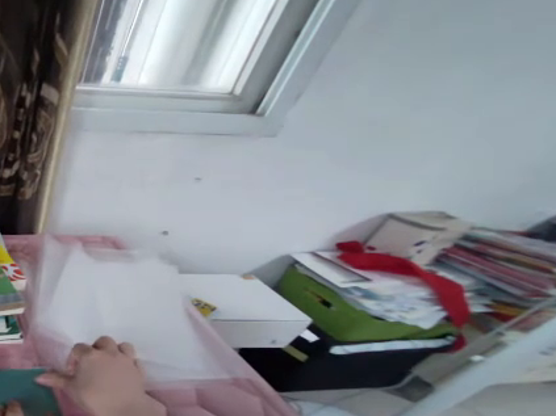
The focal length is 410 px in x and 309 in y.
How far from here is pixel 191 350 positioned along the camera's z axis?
0.575 meters

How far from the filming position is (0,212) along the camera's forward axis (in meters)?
0.751

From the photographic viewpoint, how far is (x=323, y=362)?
4.954 feet

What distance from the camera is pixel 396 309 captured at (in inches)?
59.65

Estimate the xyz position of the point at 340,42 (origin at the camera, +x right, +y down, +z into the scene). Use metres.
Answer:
(0.092, -0.422, 1.133)

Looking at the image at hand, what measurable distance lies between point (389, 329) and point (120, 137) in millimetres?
1022

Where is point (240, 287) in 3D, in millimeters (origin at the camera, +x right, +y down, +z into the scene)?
(-56, 268, 1280)

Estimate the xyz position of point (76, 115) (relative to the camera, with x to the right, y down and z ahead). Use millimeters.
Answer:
(-333, -270, 860)

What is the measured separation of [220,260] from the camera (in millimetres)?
1409

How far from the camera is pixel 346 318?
1.489m

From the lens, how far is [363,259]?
160.0cm

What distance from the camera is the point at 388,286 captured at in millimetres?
1550

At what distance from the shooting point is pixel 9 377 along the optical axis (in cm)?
39.5
